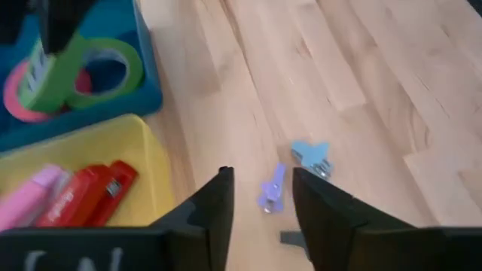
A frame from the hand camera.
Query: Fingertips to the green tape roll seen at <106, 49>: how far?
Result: 35.0 cm
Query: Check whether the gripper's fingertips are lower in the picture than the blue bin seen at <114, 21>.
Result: Yes
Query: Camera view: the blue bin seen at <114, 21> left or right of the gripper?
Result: Left
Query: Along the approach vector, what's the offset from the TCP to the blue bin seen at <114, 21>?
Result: 32.1 cm
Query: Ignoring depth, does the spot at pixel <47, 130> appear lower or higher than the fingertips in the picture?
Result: Higher
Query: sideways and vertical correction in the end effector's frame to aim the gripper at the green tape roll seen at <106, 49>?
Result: Left by 20.9 cm and up by 5.7 cm
